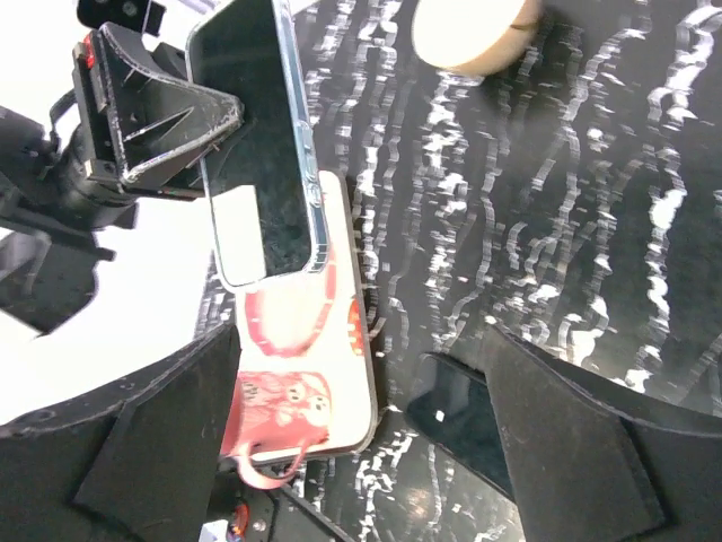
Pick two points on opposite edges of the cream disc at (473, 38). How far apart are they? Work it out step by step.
True size ≈ 10.9 cm
Edges: (412, 38), (531, 38)
Size in the image = 531 - 412 = 119 px
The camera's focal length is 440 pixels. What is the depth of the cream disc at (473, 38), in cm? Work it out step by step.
Depth = focal length * true size / size in the image = 440 * 10.9 / 119 = 40.3 cm
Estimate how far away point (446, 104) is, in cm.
46.9
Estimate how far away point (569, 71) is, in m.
0.38
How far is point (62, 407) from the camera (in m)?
0.08
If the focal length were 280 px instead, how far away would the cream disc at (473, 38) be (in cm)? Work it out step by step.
Depth = focal length * true size / size in the image = 280 * 10.9 / 119 = 25.6 cm
